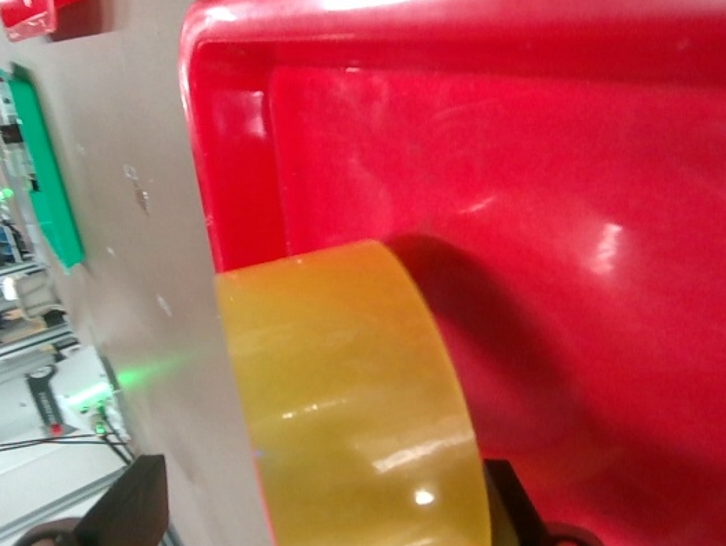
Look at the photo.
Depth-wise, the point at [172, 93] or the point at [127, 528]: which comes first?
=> point at [127, 528]
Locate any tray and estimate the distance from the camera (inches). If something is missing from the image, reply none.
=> [540, 192], 5 inches
